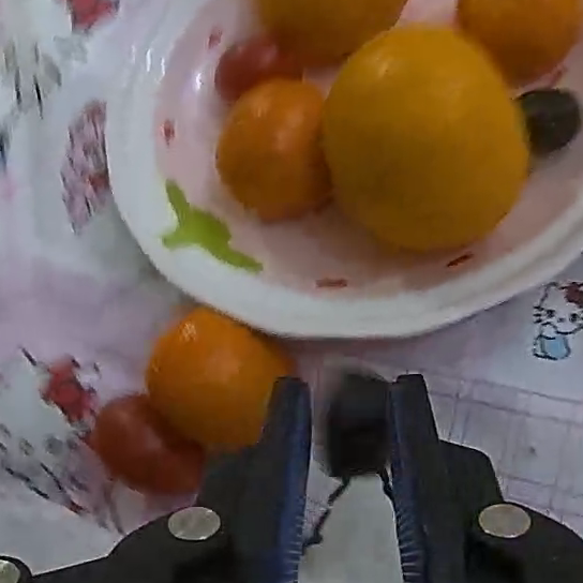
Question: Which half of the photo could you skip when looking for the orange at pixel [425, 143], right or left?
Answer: left

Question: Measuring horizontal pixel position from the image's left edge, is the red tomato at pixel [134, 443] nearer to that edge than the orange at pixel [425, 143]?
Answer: yes

